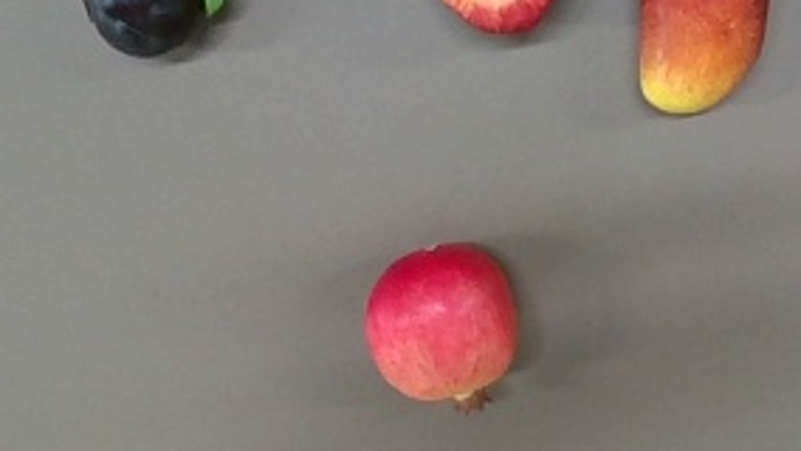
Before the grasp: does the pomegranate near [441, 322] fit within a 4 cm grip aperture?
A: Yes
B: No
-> B
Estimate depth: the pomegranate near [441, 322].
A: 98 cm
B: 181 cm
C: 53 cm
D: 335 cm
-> C
